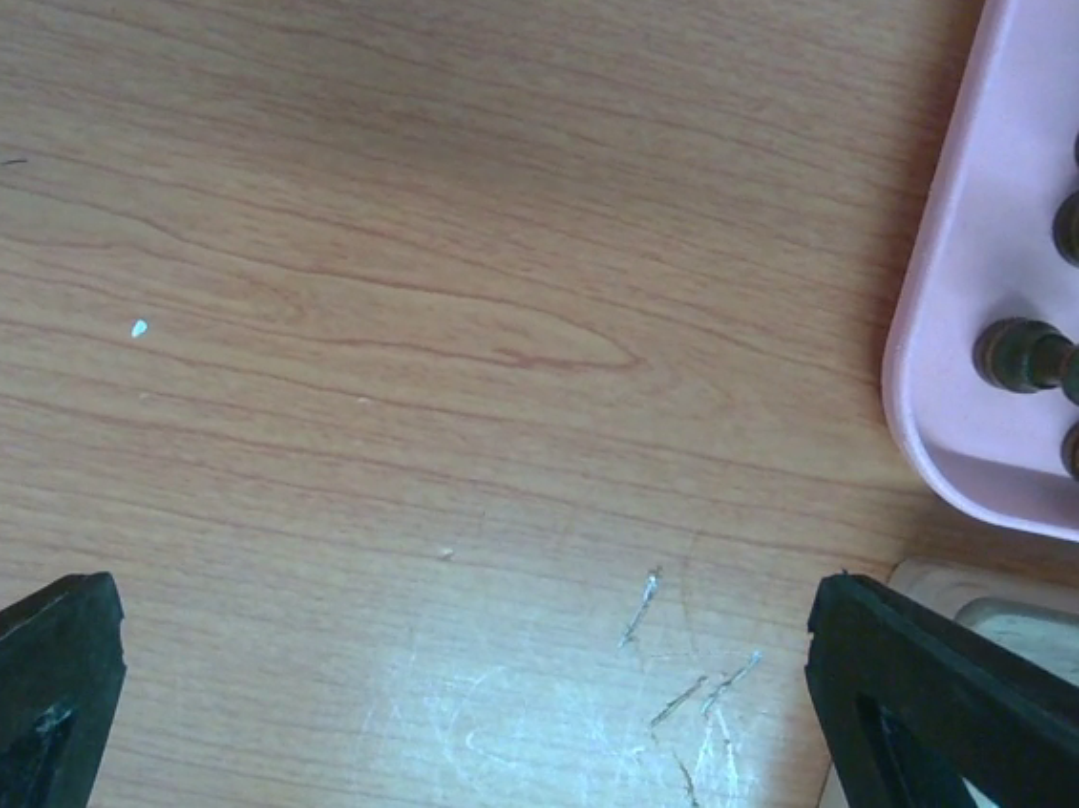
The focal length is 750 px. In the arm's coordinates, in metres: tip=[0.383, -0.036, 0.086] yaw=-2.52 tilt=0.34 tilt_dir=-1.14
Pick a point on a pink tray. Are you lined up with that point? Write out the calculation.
Pink tray: pixel (984, 444)
Going straight down, the gripper lands at: (445, 475)
Error right in the picture ≈ 0.123 m
Error up in the picture ≈ 0.005 m
Picture right, in the arm's axes = (cos(yaw), sin(yaw)) = (cos(-2.52), sin(-2.52)) = (-0.813, -0.582)
Picture up, in the arm's axes = (-sin(yaw), cos(yaw)) = (0.582, -0.813)
Move = error right · picture right + error up · picture up = 0.123 · (-0.813, -0.582) + 0.005 · (0.582, -0.813) = (-0.097, -0.076) m
New position = tip + move = (0.383, -0.036) + (-0.097, -0.076) = (0.286, -0.112) m
Distance to move = √((-0.097)² + (-0.076)²) = 0.123 m
Lined up (within 0.02 m)? 0.123 ≥ 0.02, so no
